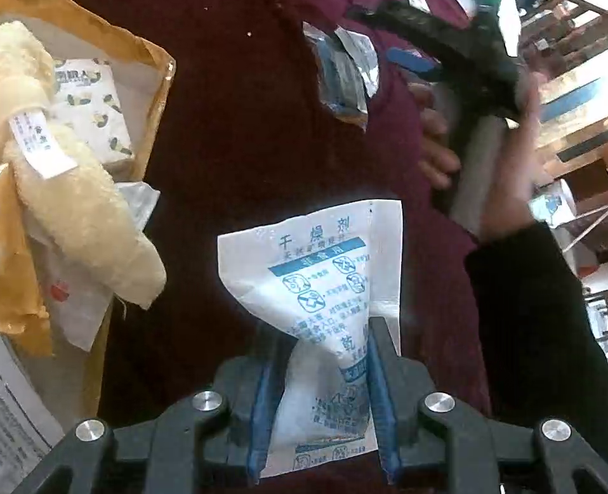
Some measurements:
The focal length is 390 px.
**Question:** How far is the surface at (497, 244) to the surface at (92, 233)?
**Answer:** 27.2 centimetres

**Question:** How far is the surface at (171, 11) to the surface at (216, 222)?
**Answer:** 17.5 centimetres

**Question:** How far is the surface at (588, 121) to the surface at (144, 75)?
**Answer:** 229.5 centimetres

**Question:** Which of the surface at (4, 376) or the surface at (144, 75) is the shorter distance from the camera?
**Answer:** the surface at (4, 376)

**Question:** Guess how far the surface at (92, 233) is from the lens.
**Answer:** 11.7 centimetres

